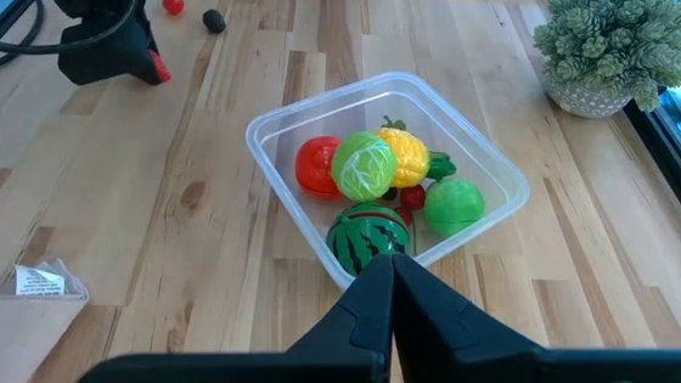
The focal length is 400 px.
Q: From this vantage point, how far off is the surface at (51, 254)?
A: Its depth is about 32 centimetres.
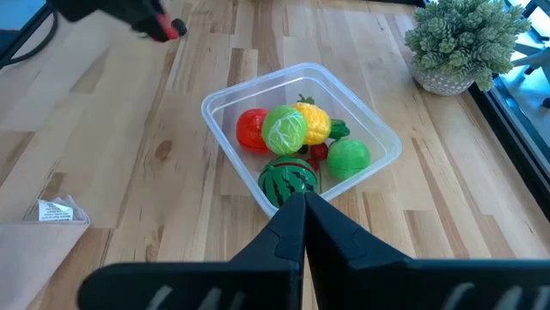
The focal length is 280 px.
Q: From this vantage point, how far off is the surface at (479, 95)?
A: Its depth is about 49 centimetres.
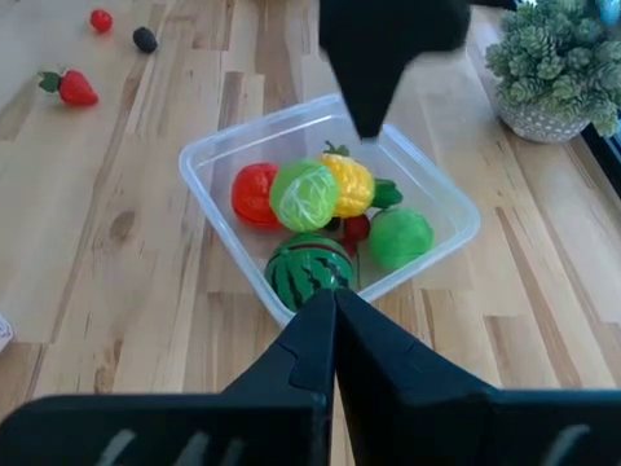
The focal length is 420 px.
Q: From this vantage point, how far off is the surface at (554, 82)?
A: Its depth is about 41 centimetres.
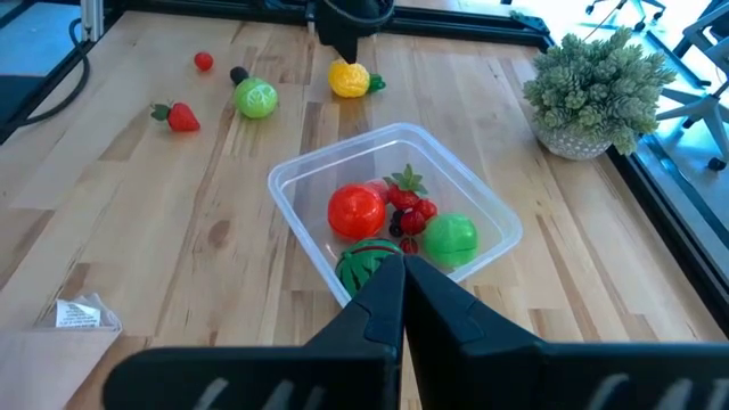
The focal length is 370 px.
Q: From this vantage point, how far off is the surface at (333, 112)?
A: Its depth is about 53 centimetres.
